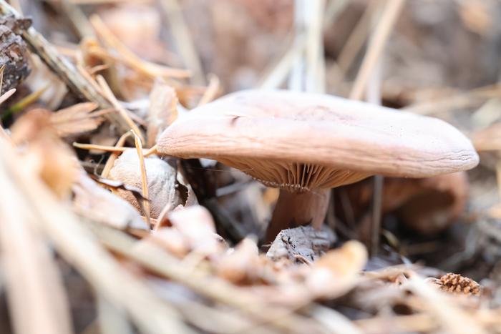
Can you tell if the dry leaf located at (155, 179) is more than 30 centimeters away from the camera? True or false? false
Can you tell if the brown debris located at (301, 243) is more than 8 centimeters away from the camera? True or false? true
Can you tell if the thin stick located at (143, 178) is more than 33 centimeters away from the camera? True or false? false
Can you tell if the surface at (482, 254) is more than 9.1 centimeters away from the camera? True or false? true
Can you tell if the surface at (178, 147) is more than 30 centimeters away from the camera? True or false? false
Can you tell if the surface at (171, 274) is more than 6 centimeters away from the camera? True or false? true
